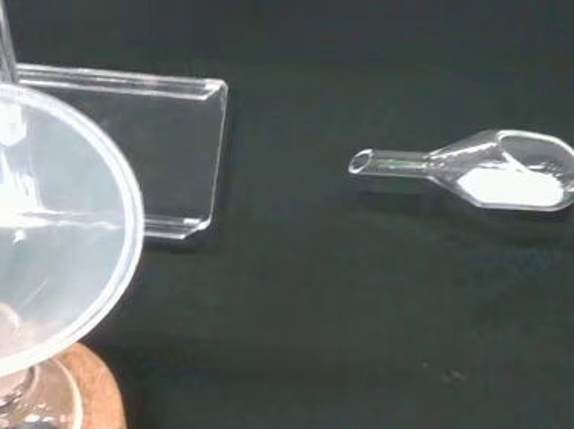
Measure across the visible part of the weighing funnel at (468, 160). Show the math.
Actual size ≈ 3.0 cm
Edge pixels: (467, 200), (470, 136)
Size in the image = sqrt((470 - 467)^2 + (200 - 136)^2) = 64 px
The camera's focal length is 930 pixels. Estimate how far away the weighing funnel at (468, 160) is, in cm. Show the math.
Depth = focal length * actual size / size in the image = 930 * 3.0 / 64 = 43.6 cm
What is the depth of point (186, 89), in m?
0.477
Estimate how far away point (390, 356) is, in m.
0.391
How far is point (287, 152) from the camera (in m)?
0.457
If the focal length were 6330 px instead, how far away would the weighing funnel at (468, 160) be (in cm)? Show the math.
Depth = focal length * actual size / size in the image = 6330 * 3.0 / 64 = 296.7 cm
